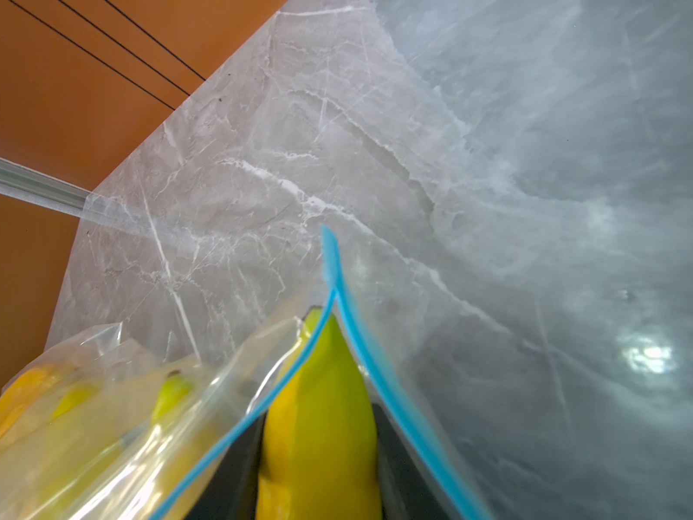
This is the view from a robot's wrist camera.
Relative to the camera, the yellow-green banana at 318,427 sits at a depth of 7.2 cm.
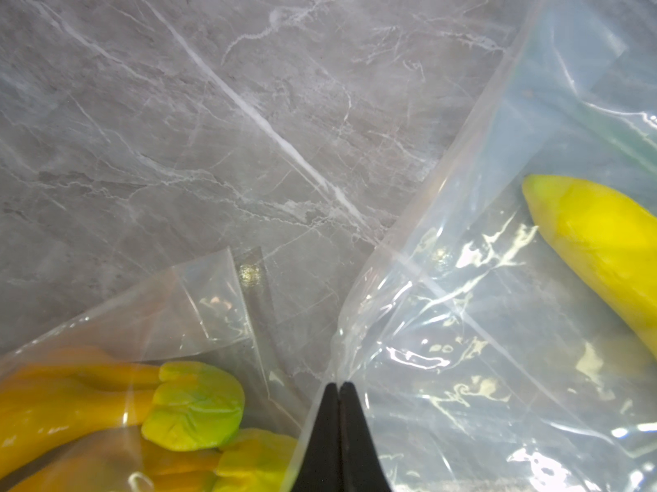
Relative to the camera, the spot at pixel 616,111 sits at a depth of 13.3 cm.
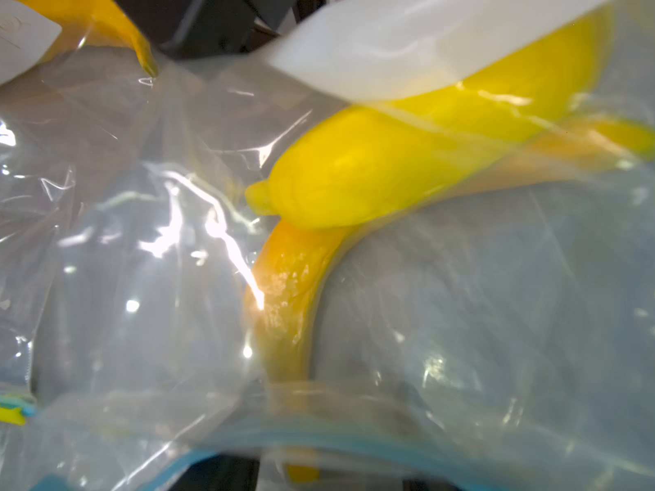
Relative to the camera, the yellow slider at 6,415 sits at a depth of 11.8 cm.
